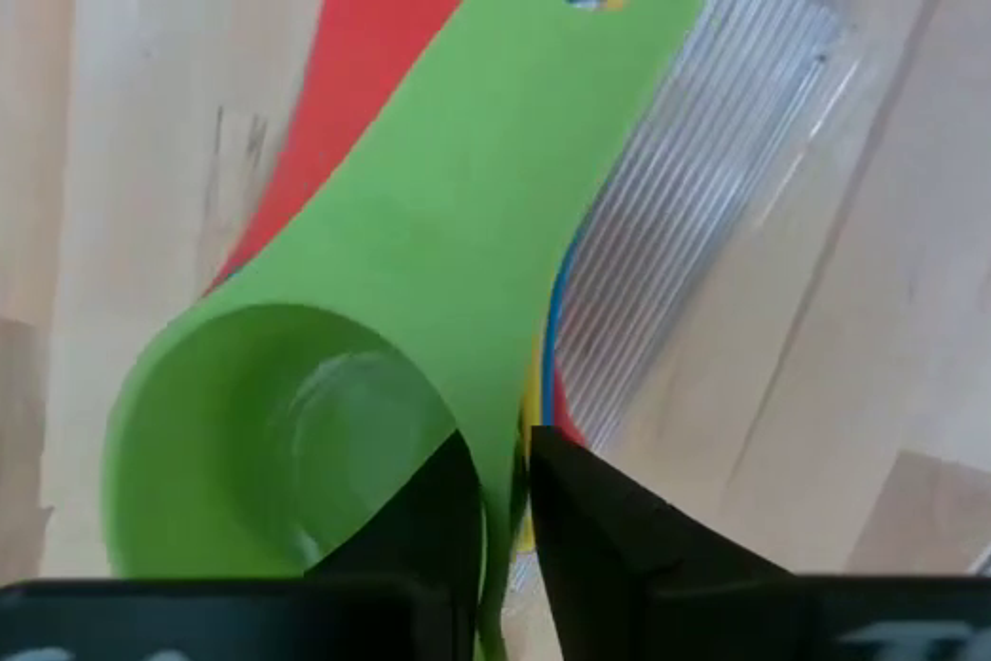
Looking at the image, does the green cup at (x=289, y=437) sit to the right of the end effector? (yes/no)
no
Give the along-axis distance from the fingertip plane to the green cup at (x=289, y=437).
Measured along the approach axis, the fingertips are short of the green cup at (x=289, y=437) by 3.0cm.
